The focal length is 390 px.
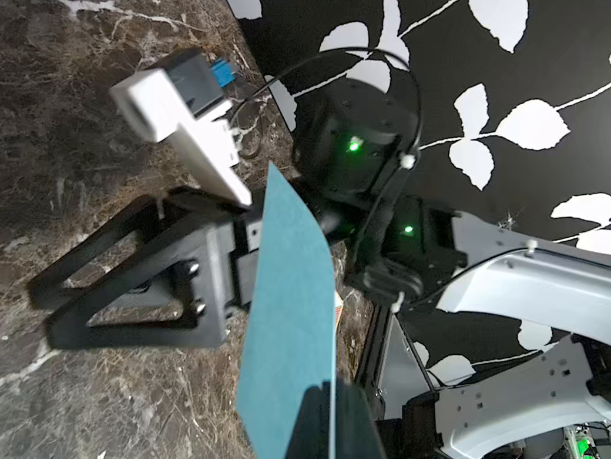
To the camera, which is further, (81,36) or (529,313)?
(81,36)

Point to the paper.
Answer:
(292, 288)

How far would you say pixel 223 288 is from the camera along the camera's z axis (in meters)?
0.21

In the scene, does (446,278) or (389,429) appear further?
(389,429)

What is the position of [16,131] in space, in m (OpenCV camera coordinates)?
(-0.213, -0.070, 0.308)

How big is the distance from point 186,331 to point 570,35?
0.63 m

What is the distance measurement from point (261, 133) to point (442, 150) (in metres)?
0.32

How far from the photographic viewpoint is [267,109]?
2.038 feet

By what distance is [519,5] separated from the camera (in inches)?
20.77

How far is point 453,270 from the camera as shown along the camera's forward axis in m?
0.27

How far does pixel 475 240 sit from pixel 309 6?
52.4 centimetres

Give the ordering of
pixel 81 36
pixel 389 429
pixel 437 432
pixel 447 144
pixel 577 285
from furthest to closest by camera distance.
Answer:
1. pixel 447 144
2. pixel 389 429
3. pixel 437 432
4. pixel 81 36
5. pixel 577 285

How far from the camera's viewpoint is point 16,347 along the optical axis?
11.13 inches

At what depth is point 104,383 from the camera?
325 mm

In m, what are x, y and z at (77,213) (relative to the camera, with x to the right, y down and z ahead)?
(-0.180, -0.014, 0.334)

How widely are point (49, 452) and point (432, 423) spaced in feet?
1.23

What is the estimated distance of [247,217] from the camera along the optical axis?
224mm

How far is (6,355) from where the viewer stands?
0.28 meters
